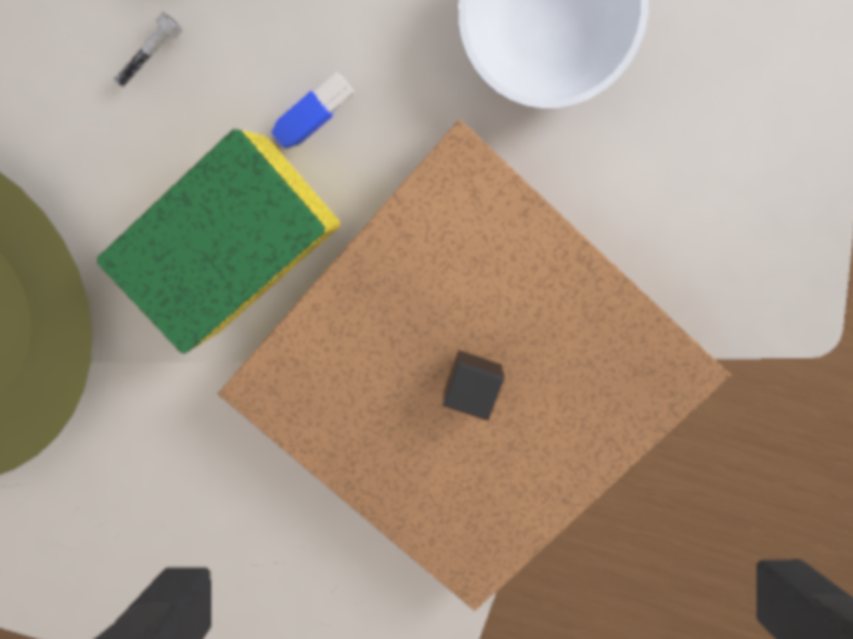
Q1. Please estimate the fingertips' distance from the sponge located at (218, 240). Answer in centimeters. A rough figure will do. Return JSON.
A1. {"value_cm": 20}

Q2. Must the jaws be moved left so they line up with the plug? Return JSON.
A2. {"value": true}

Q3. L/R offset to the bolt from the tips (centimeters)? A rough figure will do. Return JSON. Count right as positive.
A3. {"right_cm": -14}

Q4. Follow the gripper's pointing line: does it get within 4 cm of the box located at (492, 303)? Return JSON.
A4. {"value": false}

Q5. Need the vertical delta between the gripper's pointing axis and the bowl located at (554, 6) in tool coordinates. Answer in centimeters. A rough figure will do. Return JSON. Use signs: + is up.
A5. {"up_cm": 19}

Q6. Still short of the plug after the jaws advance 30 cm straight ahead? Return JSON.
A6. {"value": false}

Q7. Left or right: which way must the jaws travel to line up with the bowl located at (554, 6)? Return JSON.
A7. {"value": "right"}

